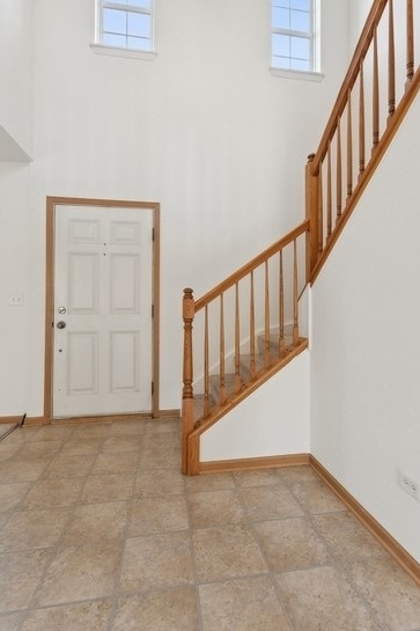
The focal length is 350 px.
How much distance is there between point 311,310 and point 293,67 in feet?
10.1

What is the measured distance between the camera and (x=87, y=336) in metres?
3.44

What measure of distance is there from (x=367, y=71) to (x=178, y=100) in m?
1.85

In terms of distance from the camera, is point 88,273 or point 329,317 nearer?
point 329,317

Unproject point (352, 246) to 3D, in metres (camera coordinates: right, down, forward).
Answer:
(0.82, -0.40, 2.00)

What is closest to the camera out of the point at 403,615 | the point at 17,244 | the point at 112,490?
the point at 403,615

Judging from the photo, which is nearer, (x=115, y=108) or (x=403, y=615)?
(x=403, y=615)

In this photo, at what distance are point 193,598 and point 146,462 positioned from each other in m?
1.25

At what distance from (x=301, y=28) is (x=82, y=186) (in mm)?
3094

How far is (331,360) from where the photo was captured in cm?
223

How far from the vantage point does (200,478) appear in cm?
234

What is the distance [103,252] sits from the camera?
3441 millimetres

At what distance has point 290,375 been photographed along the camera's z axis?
8.18 ft

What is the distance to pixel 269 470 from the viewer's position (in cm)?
245

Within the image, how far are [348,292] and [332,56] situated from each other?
3.34 metres

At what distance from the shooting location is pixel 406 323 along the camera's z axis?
155cm

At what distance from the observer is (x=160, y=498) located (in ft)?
6.94

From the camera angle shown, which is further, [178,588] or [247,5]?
[247,5]

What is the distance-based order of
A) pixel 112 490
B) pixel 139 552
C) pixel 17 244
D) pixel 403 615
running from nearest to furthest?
1. pixel 403 615
2. pixel 139 552
3. pixel 112 490
4. pixel 17 244

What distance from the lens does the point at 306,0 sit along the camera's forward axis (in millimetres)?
3952

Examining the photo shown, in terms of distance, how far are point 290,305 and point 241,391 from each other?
61.6 inches

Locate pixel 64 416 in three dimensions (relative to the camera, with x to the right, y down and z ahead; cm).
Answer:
(-141, 97, 340)

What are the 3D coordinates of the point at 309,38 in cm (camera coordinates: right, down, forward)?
(114, -316, 393)
